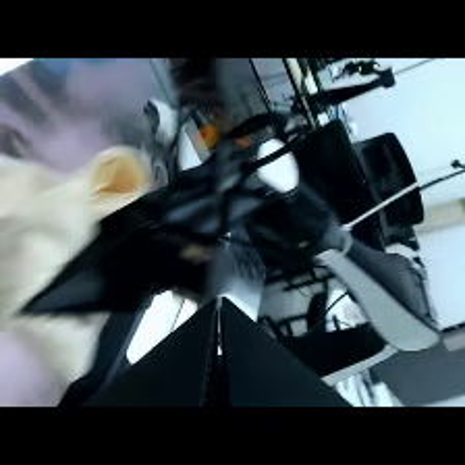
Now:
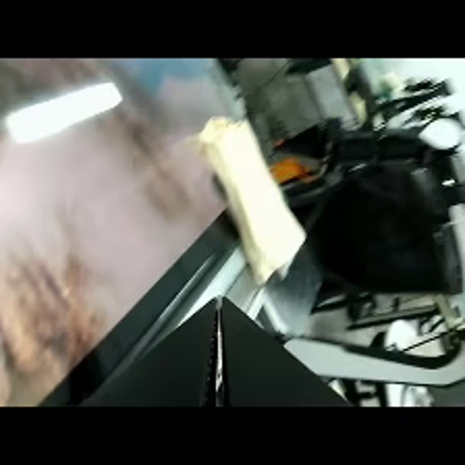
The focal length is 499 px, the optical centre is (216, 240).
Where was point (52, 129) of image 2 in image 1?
out of view
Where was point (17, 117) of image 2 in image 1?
out of view
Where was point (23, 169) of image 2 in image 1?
out of view
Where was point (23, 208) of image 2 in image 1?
out of view
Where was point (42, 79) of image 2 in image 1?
out of view
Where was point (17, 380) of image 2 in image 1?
out of view
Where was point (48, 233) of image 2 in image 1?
out of view
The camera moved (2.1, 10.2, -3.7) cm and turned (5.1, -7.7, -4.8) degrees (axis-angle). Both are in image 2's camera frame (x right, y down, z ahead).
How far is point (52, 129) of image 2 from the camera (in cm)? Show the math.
Same point in image 1: out of view, so can't triangulate
Depth by eye ≈ 62.9 cm
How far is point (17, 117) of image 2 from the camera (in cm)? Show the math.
Same point in image 1: out of view, so can't triangulate
Depth by eye ≈ 58.0 cm
